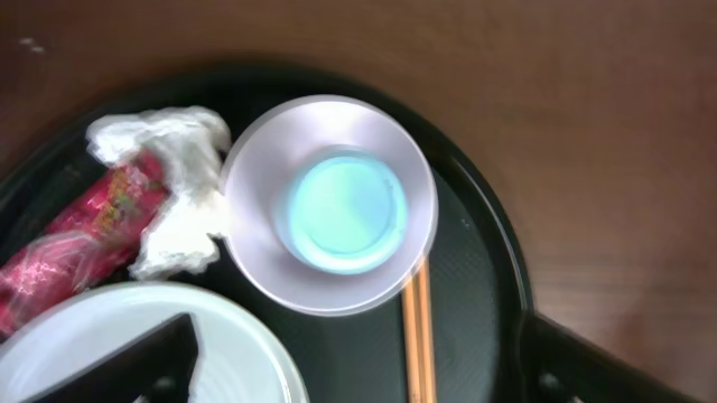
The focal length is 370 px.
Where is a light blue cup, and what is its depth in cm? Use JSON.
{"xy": [342, 211], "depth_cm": 16.2}
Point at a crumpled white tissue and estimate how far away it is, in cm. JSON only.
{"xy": [168, 169], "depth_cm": 21.4}
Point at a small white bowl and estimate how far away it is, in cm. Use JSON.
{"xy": [261, 230], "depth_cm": 20.9}
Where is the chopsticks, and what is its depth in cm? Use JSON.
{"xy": [417, 336], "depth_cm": 25.1}
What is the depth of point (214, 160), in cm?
22.2
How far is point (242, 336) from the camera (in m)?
0.229
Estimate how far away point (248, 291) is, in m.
0.239
